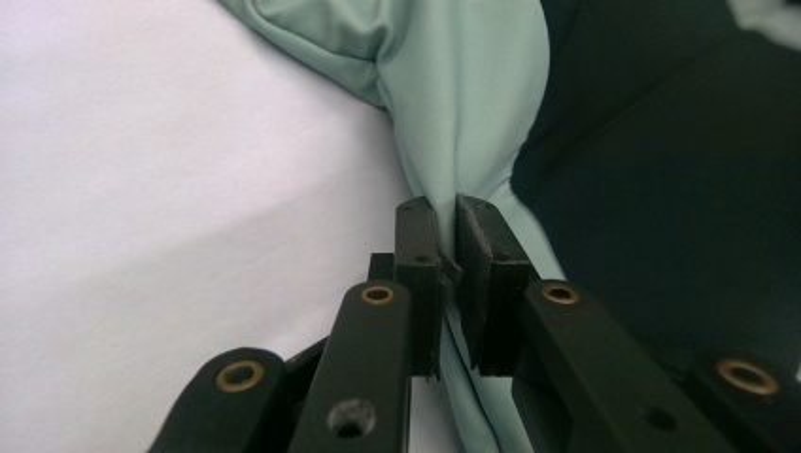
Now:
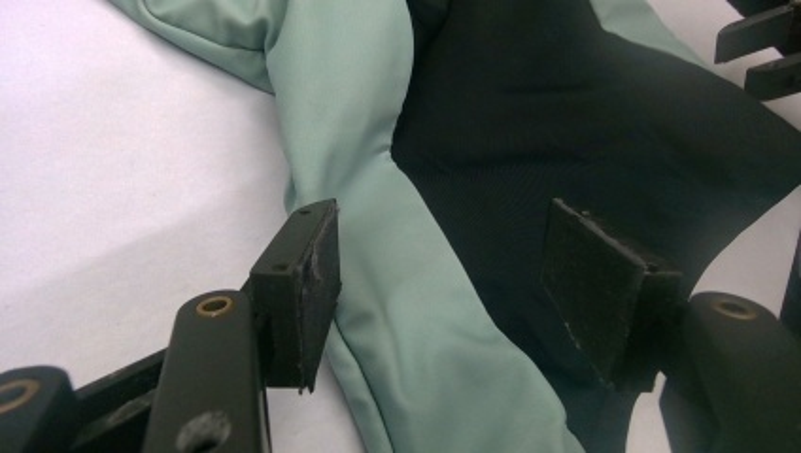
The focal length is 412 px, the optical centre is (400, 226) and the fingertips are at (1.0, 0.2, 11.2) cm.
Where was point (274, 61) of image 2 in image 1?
[393, 76]
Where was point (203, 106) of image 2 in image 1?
[304, 113]
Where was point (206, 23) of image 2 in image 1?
[318, 27]
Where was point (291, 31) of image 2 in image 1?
[419, 38]
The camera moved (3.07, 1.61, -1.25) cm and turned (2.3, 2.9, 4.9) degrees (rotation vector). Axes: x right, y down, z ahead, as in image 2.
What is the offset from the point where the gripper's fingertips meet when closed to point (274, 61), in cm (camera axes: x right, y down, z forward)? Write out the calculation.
Same point in image 1: (393, 76)
Lens distortion: small
With the camera's turn undone = (393, 76) rotated by (-2.3, -2.9, -4.9) degrees = (360, 96)
Shift in x = 360 - 274 = 86 px
Pixels from centre = 360 - 400 = -40 px
Depth = (focal length · move right - pixels from centre · move ahead) / shift = (412 · 3.07 - (-40) · (-1.25)) / 86 = (1264.84 - 50) / 86 = 1214.84 / 86 = 14.1 cm
Right of the camera = (x - centre x) · depth / focal length = (274 - 400) · 14.1 / 412 = -4.3 cm
Down from the camera = (y - centre y) · depth / focal length = (61 - 226) · 14.1 / 412 = -5.6 cm
Offset = (right, down, depth) - fingertips = (-4.3, -5.6, 14.1) - (1.0, 0.2, 11.2) = (-5.3, -5.8, 2.9) cm
Is that point where the fingertips would close? no
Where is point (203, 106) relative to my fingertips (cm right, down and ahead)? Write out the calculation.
Same point in image 1: (304, 113)
Lens distortion: small
With the camera's turn undone = (304, 113) rotated by (-2.3, -2.9, -4.9) degrees = (274, 139)
Shift in x = 274 - 203 = 71 px
Pixels from centre = 274 - 400 = -126 px
Depth = (focal length · move right - pixels from centre · move ahead) / shift = (412 · 3.07 - (-126) · (-1.25)) / 71 = (1264.84 - 157.5) / 71 = 1107.34 / 71 = 15.6 cm
Right of the camera = (x - centre x) · depth / focal length = (203 - 400) · 15.6 / 412 = -7.5 cm
Down from the camera = (y - centre y) · depth / focal length = (106 - 226) · 15.6 / 412 = -4.5 cm
Offset = (right, down, depth) - fingertips = (-7.5, -4.5, 15.6) - (1.0, 0.2, 11.2) = (-8.5, -4.7, 4.4) cm
Is that point where the fingertips would close? no
